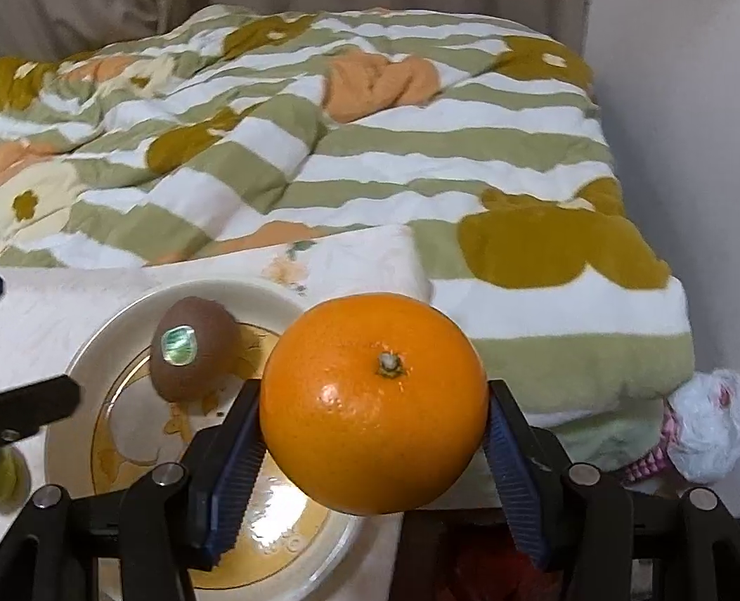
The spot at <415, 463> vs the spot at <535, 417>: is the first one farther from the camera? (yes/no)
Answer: no
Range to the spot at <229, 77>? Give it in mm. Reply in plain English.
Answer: About 784 millimetres from the camera.
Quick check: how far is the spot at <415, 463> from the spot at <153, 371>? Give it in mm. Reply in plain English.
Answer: My estimate is 184 millimetres.
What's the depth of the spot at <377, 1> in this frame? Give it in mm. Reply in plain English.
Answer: That's 1036 millimetres.
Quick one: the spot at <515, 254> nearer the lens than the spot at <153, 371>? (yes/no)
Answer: no
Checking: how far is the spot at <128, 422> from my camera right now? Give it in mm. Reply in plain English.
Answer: Roughly 232 millimetres.
